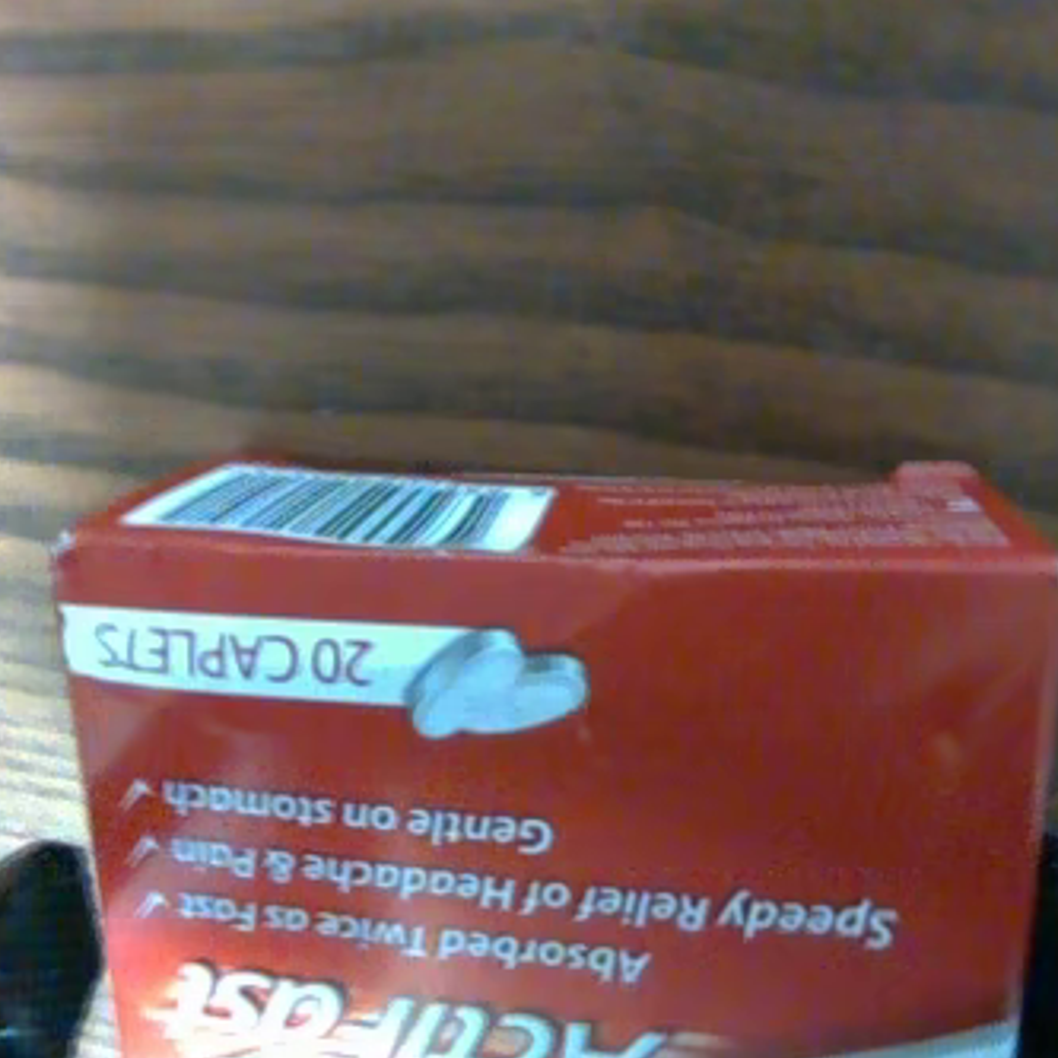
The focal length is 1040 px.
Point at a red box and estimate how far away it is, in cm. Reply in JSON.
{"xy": [567, 751], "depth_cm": 6.8}
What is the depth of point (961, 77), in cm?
8.4
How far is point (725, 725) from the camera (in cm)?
6.7
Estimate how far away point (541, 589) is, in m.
0.067
